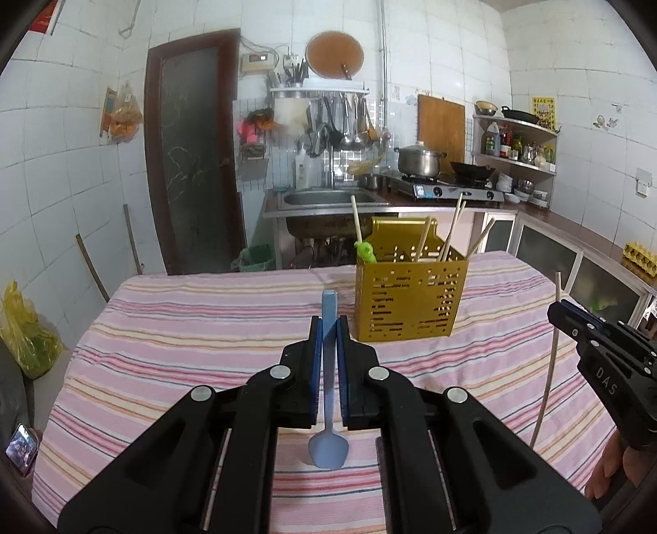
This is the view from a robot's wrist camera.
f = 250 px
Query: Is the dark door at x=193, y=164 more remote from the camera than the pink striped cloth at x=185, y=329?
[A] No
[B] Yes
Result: B
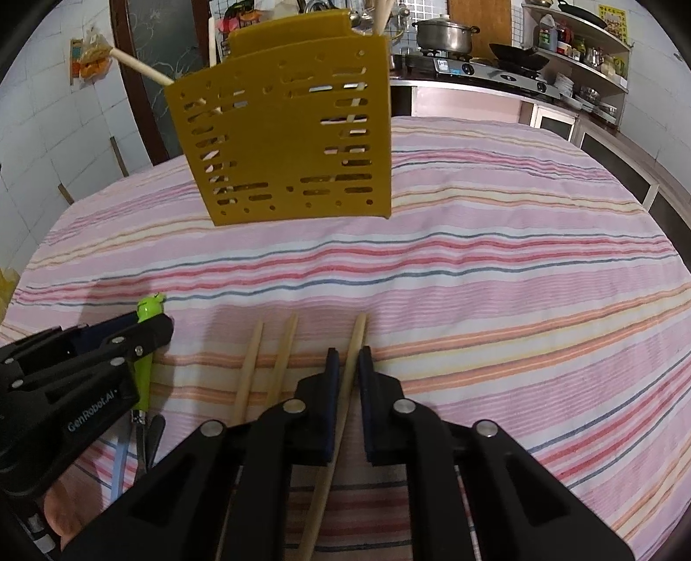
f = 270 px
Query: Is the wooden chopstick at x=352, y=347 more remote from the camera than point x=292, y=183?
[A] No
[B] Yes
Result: A
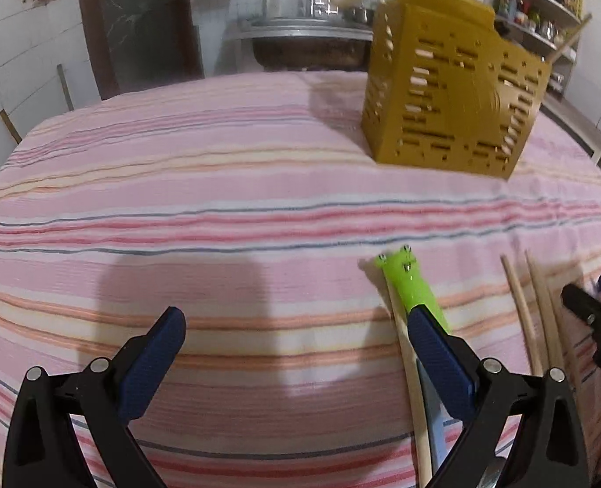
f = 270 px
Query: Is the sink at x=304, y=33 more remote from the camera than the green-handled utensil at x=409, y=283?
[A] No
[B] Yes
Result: B
